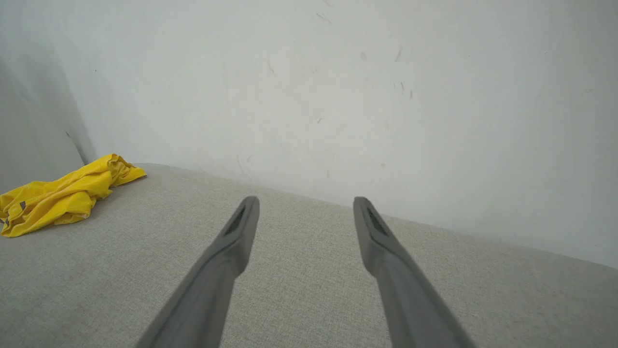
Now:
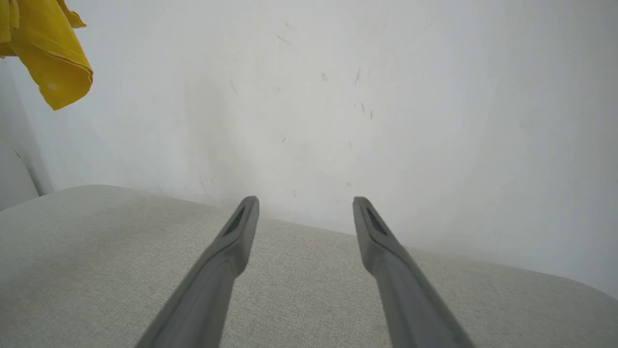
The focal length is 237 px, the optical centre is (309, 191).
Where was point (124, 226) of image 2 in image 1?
[177, 201]
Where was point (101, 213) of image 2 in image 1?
[154, 189]
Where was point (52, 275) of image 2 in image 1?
[122, 243]
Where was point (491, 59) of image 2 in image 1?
[544, 36]
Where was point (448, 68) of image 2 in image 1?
[497, 45]
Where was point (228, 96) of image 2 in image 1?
[265, 76]
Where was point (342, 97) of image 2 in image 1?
[381, 76]
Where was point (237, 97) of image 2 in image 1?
[274, 78]
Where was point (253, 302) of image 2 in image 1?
[300, 272]
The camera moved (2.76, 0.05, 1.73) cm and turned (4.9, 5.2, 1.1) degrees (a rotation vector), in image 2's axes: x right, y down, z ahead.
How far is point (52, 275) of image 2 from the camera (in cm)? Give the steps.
In image 1: (122, 243)
Lens distortion: too large to triangulate
Estimated depth: about 27.2 cm
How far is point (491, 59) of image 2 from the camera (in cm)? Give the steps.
In image 1: (544, 36)
Lens distortion: too large to triangulate
Estimated depth: about 37.3 cm
